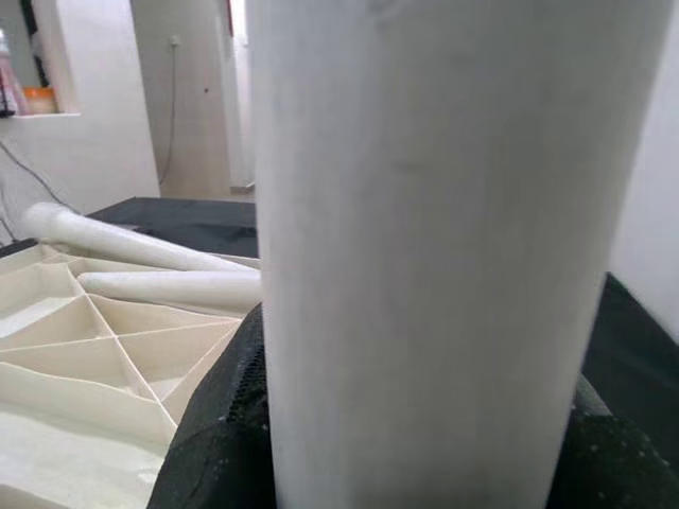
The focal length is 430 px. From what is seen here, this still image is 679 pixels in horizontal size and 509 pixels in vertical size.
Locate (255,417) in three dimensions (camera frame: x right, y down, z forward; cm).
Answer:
(-1.2, 2.4, 6.3)

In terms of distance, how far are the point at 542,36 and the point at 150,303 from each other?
1.285 ft

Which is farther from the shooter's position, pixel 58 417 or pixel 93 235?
pixel 93 235

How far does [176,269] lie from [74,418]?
7.17 inches

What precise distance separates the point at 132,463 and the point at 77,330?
0.14 metres

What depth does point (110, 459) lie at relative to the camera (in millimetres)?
228

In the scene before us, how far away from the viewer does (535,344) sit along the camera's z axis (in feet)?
0.18

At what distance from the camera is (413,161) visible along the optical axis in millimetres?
46

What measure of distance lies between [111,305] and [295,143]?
36.8 centimetres

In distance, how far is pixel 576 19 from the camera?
0.134ft

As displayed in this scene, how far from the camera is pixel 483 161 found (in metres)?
0.05

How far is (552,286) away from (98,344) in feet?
1.07

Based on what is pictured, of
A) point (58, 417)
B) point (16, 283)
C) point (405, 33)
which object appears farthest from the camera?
point (16, 283)

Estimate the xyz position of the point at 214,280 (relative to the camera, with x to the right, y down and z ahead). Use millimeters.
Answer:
(-114, 27, 394)

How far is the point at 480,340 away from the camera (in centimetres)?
5.4

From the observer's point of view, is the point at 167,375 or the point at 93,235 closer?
the point at 167,375

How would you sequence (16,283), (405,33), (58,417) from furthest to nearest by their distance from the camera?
(16,283), (58,417), (405,33)

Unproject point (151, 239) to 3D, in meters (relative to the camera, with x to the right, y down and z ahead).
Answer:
(-0.188, -0.012, 0.430)

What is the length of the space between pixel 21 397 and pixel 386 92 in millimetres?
323

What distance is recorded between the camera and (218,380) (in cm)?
6.6

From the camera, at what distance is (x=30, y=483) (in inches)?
8.36

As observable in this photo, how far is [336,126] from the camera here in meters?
0.05

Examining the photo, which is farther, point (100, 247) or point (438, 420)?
point (100, 247)
